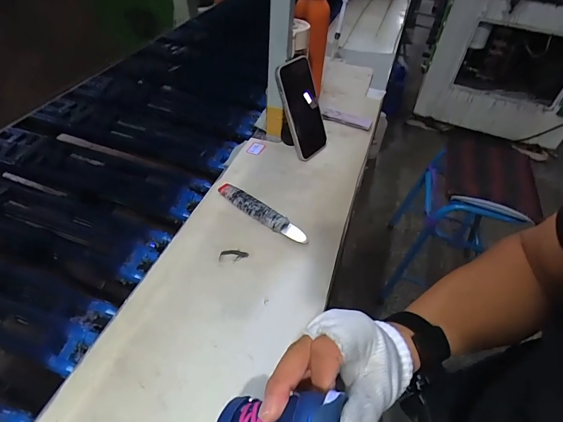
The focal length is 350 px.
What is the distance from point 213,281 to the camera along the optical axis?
0.44m

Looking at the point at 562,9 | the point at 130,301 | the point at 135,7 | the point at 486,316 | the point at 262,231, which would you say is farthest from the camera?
the point at 562,9

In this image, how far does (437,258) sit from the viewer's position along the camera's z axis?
4.611 ft

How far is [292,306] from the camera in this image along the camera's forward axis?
42.4 cm

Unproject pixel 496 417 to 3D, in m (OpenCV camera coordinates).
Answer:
(0.190, 0.182, 0.306)

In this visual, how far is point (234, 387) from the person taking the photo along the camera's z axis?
363mm

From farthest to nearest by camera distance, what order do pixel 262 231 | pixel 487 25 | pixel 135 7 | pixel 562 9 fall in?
1. pixel 487 25
2. pixel 562 9
3. pixel 135 7
4. pixel 262 231

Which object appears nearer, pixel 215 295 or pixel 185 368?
pixel 185 368

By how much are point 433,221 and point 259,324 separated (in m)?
0.74

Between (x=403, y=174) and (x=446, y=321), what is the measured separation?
5.030 feet

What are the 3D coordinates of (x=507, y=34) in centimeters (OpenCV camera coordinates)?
(115.0, -90.0, 176.0)

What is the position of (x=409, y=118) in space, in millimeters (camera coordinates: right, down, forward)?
(771, -554, 2088)

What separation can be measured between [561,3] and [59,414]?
2.09 metres

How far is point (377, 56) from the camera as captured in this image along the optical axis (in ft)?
3.33

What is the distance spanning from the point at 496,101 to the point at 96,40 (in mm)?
1906

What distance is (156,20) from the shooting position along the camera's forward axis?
23.54 inches

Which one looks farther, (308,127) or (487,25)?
(487,25)

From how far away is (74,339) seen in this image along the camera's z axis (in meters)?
0.45

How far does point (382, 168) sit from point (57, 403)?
1.68 metres

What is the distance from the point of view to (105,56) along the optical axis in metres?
0.69

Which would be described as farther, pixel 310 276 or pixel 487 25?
pixel 487 25

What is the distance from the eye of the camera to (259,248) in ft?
1.58

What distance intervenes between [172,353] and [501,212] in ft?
2.92
